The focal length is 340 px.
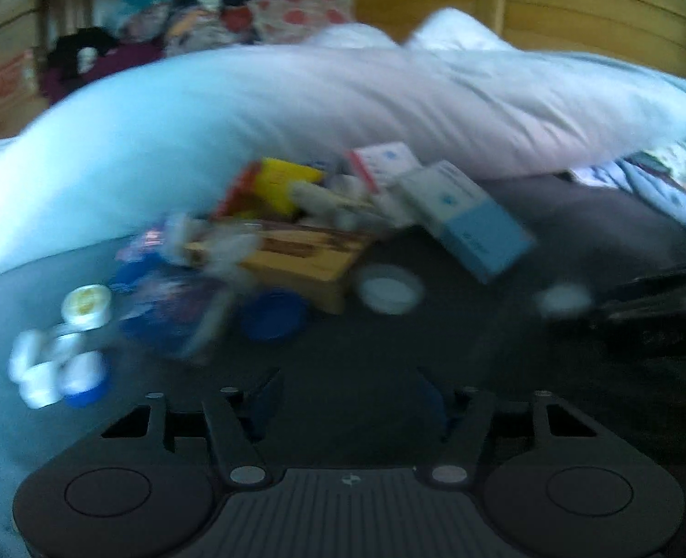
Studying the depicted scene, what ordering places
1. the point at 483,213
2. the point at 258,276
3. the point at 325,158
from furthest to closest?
the point at 325,158, the point at 483,213, the point at 258,276

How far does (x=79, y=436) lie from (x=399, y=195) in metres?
0.293

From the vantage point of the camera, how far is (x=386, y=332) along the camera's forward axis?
0.205 m

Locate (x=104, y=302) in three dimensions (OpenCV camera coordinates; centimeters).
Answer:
(-19.4, 1.7, 23.1)

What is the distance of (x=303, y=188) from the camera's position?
0.267 meters

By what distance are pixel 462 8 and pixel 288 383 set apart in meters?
1.183

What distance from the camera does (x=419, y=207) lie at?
266mm

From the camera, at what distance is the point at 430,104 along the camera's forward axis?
0.346 meters

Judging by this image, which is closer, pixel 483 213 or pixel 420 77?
pixel 483 213

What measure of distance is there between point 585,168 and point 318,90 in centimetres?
38.5

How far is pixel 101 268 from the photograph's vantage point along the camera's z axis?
0.912 feet

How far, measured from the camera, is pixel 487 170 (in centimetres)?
36.5

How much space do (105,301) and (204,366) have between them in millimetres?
126

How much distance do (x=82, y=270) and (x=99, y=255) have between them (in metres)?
0.027

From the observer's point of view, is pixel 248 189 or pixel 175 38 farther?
pixel 175 38

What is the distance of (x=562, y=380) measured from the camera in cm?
16.5

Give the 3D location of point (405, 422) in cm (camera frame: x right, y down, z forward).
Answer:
(3.1, 7.1, 15.8)

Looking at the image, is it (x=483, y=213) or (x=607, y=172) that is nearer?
(x=483, y=213)

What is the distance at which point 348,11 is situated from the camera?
1.064m

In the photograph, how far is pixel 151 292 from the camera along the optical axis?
0.649 ft

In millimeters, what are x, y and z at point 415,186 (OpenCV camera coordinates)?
(59, -76, 270)

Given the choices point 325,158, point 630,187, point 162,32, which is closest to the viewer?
point 325,158

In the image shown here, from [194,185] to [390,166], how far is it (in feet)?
0.649
